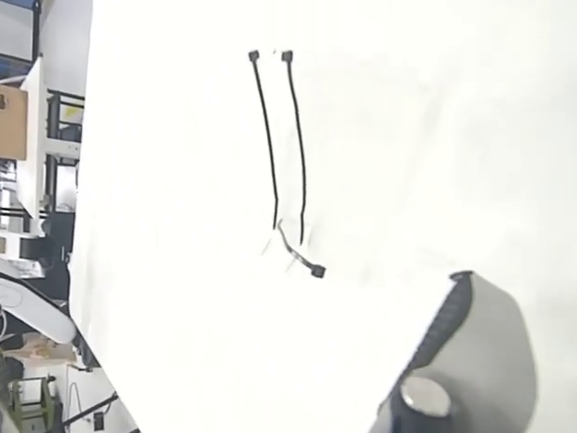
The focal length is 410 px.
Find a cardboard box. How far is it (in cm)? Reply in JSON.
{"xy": [5, 105], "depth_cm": 168.4}
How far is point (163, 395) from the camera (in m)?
0.449
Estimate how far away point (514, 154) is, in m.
0.143
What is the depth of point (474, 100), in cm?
15.6
